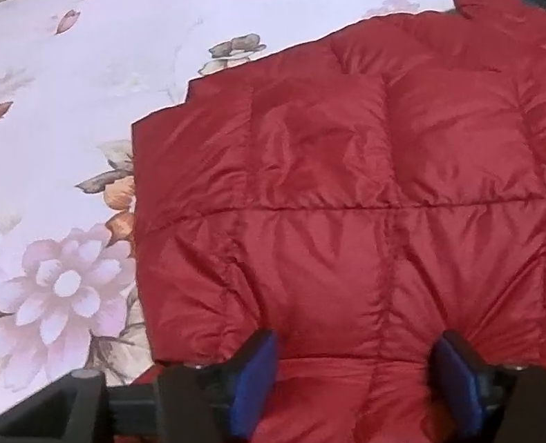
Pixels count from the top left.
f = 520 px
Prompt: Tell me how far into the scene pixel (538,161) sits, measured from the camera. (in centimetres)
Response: 15.9 centimetres.

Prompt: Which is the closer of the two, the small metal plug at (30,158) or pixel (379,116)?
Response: No small metal plug visible.

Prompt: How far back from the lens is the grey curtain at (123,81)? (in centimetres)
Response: Not in this picture.

